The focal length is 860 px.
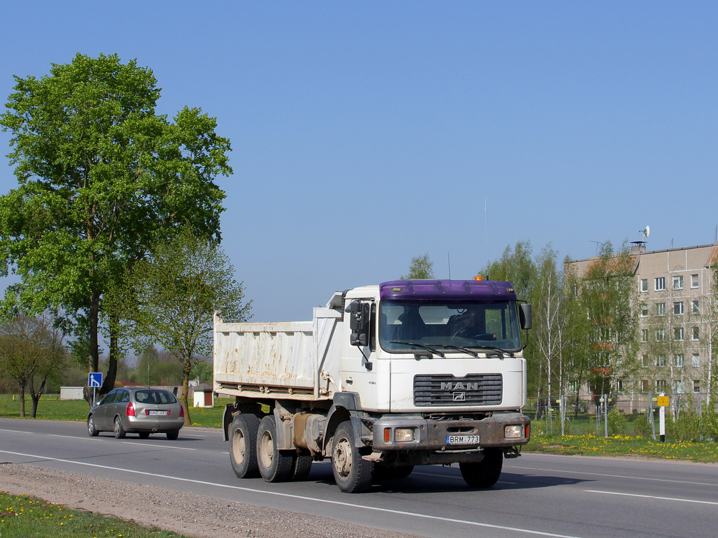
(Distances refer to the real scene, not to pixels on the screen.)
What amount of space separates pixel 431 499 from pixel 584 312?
54.1 metres

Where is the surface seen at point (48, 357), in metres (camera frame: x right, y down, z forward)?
(-17.99, 5.13, 49.94)

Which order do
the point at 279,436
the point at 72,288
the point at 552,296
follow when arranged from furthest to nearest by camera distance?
1. the point at 552,296
2. the point at 72,288
3. the point at 279,436

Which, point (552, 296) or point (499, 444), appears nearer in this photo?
point (499, 444)

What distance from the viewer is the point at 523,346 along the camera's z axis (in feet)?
39.4

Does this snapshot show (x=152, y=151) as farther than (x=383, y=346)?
Yes

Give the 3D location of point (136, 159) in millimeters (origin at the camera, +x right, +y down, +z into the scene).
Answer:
(-10950, -5376, 42267)

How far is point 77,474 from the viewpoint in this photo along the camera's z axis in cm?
1508

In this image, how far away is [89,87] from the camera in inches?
1673

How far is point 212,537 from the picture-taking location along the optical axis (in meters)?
8.49

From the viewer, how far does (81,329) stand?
46.5 metres

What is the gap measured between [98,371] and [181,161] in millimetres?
12613

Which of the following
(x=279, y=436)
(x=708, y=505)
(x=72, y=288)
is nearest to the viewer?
(x=708, y=505)

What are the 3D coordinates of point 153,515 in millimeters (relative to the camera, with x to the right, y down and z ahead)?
(-2410, 2888, 10062)

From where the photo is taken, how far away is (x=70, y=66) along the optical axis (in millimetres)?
43039

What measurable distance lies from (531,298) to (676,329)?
10.9 m

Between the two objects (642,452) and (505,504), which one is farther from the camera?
(642,452)

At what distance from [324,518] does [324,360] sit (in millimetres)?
3569

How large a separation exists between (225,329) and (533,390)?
51.6 meters

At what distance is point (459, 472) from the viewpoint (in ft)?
51.5

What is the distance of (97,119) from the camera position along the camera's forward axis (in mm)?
42454

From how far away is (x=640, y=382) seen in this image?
6561cm

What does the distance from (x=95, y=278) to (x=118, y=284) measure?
49.9 inches
